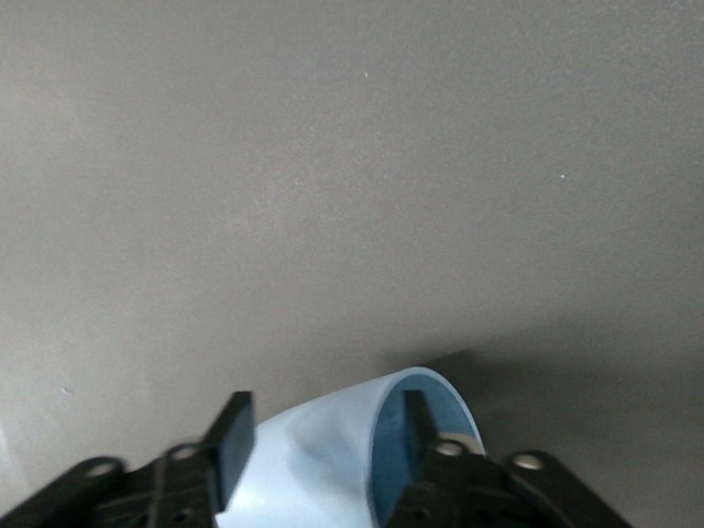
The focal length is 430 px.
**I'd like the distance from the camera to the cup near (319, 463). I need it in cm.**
approx. 14.5 centimeters

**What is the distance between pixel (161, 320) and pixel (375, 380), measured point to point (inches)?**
approx. 6.5 inches

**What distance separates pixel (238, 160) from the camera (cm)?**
approx. 20.9 centimeters

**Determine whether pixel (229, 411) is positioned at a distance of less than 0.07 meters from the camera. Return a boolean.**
false

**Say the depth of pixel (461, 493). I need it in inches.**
approx. 3.6 inches

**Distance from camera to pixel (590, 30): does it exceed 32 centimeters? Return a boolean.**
false

